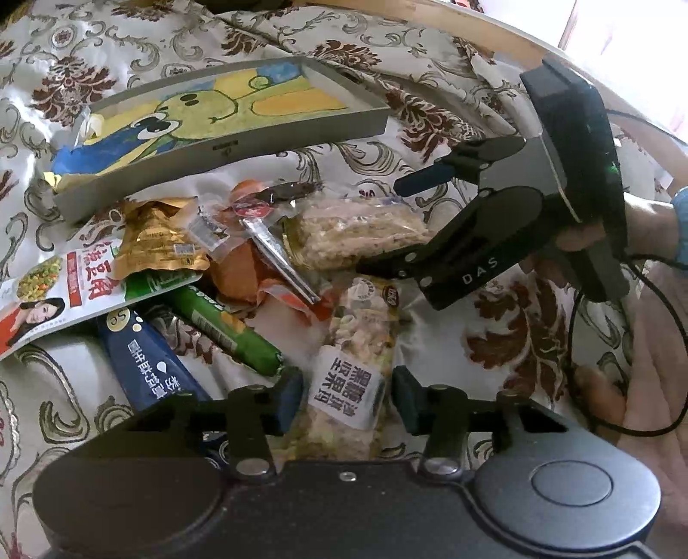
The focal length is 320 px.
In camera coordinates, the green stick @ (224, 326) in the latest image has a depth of 17 centimetres.
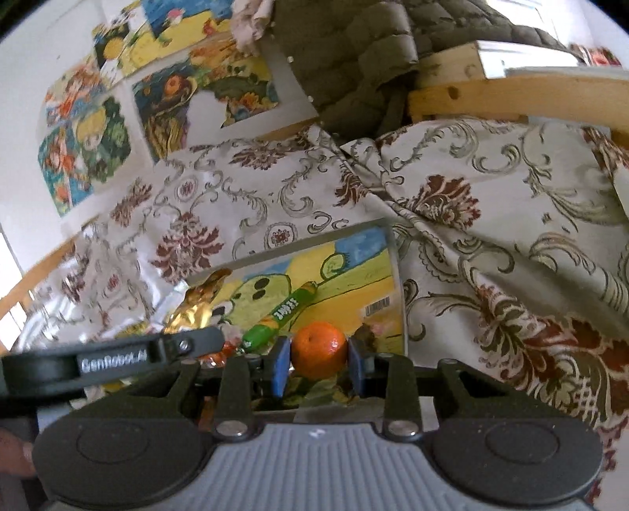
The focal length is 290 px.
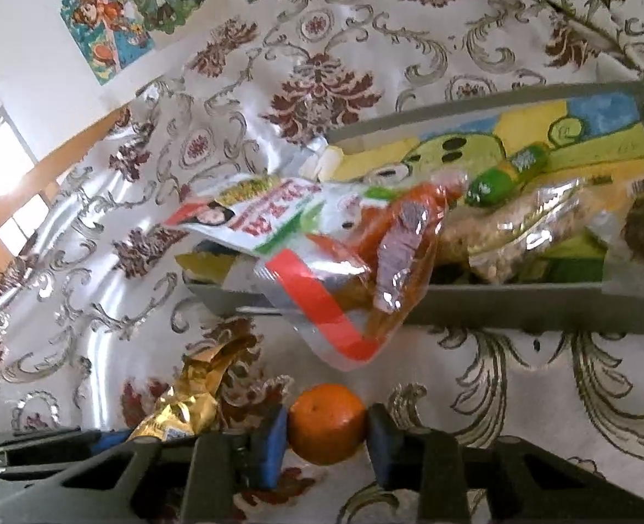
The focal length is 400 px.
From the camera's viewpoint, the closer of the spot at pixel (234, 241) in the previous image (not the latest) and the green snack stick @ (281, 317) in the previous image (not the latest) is the green snack stick @ (281, 317) in the previous image (not the latest).
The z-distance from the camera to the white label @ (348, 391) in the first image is 13 centimetres.
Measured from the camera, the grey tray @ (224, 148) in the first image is 24 centimetres away.
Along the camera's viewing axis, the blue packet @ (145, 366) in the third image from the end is 13 centimetres out.
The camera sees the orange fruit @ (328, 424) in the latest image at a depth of 12 centimetres.
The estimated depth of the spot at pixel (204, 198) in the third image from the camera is 30 centimetres.
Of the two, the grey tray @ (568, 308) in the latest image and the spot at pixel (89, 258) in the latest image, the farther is the spot at pixel (89, 258) in the latest image.
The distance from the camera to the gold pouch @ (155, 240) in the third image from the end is 18 centimetres.
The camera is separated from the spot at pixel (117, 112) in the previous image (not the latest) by 79 centimetres.
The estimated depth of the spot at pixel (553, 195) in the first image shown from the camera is 14 centimetres.
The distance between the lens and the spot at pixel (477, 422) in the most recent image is 15 centimetres.
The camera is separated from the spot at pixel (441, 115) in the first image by 35 centimetres.
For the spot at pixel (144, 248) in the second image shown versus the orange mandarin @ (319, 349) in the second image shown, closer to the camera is the orange mandarin @ (319, 349) in the second image shown.
